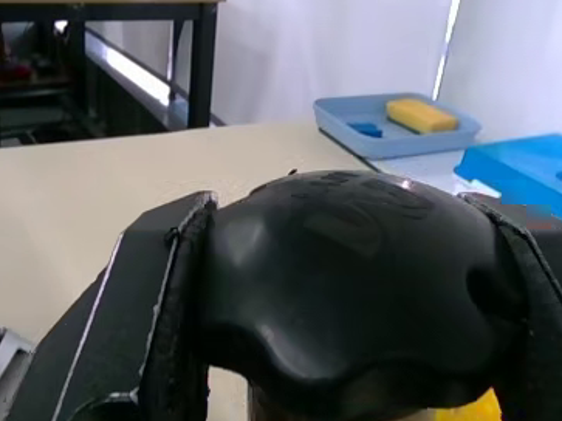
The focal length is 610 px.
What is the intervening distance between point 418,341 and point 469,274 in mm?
12

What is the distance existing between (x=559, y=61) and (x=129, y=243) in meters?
0.923

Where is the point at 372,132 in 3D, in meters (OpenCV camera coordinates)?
(0.132, -0.114, 0.875)

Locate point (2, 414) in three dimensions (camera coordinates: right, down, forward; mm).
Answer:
(-127, 93, 281)

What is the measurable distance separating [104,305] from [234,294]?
0.016 meters

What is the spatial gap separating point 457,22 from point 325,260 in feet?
3.453

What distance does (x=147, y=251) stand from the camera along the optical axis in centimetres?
7.4

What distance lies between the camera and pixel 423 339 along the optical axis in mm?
69

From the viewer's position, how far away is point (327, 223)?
78 millimetres

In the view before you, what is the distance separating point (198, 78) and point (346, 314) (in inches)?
62.35

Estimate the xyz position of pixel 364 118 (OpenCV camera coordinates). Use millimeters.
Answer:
(129, -143, 929)

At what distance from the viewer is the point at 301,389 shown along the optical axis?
6.7 cm

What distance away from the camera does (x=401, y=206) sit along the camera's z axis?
0.080m

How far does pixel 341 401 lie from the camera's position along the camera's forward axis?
0.067m

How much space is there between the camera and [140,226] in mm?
80

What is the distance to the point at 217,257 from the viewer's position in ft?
0.265

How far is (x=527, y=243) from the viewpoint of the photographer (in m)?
0.077
